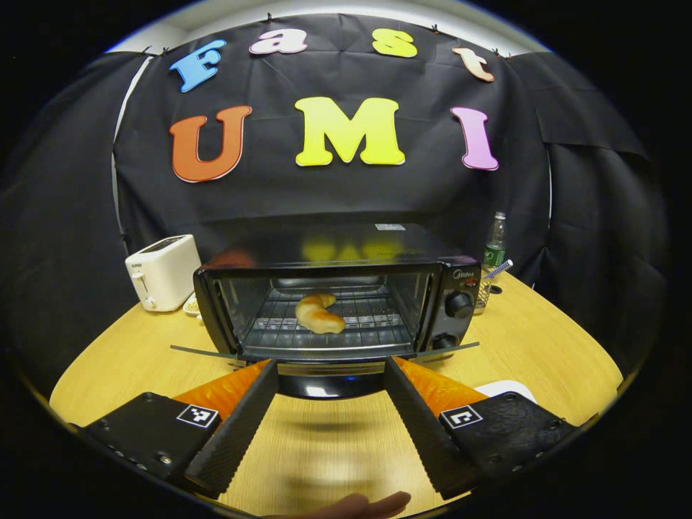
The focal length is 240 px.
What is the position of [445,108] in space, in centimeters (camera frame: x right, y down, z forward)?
(36.4, -61.8, 60.0)

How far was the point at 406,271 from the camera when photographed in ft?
0.771

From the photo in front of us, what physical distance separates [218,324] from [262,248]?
0.418 ft

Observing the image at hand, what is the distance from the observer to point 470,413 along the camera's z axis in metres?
0.061

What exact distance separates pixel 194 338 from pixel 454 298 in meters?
0.453

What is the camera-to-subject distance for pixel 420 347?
0.914ft

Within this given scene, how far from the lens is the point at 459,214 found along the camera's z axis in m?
0.715

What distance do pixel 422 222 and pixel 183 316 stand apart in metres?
0.746

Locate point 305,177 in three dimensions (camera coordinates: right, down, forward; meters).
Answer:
(-0.119, -0.278, 0.640)

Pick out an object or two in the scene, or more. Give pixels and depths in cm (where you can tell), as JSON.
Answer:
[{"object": "oven door handle", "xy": [324, 380]}, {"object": "toaster", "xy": [163, 272], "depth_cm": 39.9}, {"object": "bottle", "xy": [494, 249], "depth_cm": 52.6}, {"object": "electric oven", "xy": [453, 289], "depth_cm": 24.2}]

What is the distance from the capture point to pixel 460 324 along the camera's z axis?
26.2 centimetres

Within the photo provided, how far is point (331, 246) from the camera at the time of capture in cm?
29.0

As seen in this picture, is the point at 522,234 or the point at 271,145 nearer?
the point at 271,145

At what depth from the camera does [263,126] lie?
576 millimetres

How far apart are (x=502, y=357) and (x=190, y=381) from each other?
52.1cm

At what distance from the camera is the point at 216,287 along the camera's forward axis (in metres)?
0.232

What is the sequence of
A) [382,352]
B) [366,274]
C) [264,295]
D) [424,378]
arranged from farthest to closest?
[264,295], [382,352], [366,274], [424,378]

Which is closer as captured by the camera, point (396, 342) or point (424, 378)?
point (424, 378)
